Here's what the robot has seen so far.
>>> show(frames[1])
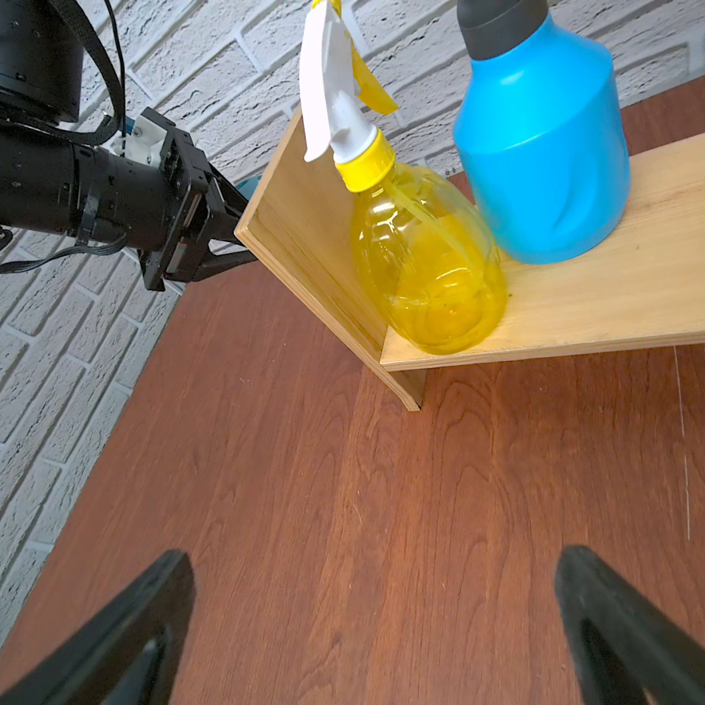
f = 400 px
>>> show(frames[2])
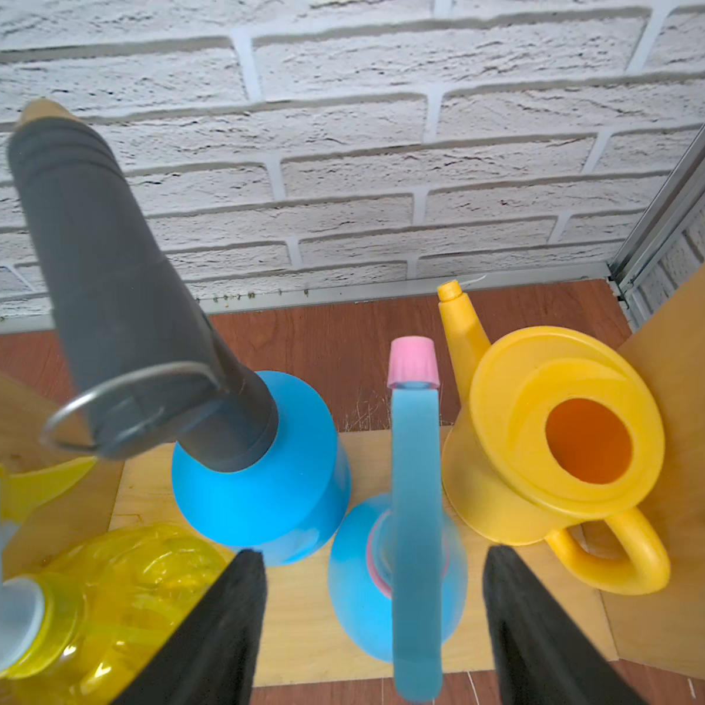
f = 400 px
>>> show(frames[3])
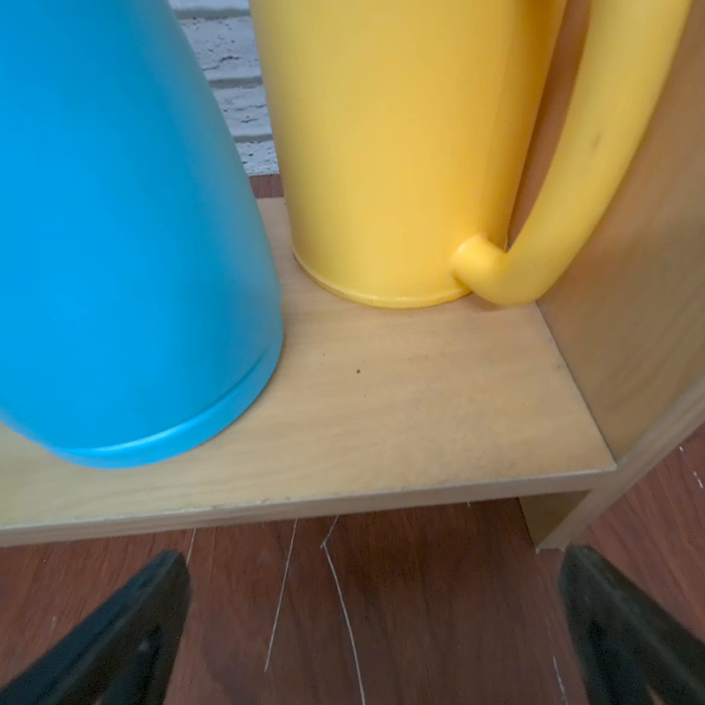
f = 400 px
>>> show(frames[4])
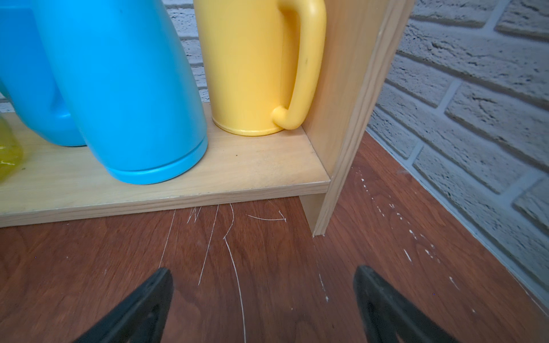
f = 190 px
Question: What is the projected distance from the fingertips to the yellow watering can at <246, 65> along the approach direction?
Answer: About 11.3 cm.

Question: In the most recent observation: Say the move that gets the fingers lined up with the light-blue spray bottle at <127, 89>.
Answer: 8.0 cm to the left; 7.6 cm up.

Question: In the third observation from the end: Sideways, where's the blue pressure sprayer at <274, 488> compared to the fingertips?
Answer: 5.1 cm to the left.

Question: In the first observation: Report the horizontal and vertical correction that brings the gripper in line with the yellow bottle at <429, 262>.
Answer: 2.9 cm to the right; 2.3 cm up.

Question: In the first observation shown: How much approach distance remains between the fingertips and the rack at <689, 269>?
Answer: About 16.6 cm.

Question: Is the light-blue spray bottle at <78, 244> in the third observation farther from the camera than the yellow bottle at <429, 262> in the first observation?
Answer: Nope.

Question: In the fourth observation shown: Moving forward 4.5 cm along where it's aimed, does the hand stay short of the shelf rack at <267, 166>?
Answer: Yep.

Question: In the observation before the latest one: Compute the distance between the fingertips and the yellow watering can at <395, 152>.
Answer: About 10.5 cm.

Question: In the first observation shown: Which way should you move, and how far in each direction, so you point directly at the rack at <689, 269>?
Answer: 18.2 cm to the right; 2.2 cm up.

